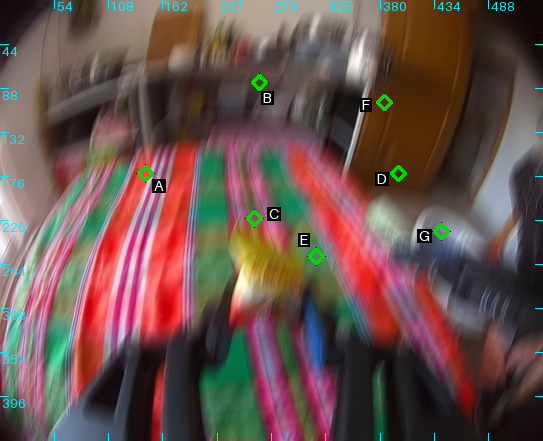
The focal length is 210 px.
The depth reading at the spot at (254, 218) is 0.265 m.
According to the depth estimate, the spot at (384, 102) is 0.853 m from the camera.
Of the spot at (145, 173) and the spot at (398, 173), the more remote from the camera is the spot at (398, 173).
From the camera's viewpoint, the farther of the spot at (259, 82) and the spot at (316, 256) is the spot at (259, 82).
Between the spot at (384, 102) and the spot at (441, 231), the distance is 0.931 m.
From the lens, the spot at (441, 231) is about 0.330 m away.
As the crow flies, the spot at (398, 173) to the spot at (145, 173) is 1.450 m.
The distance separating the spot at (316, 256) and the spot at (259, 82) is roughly 1.205 m.
